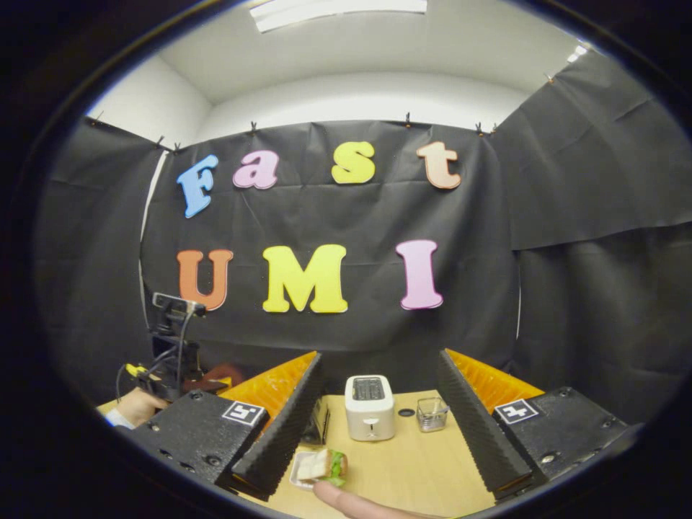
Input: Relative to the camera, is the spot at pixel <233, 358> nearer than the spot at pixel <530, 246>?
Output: no
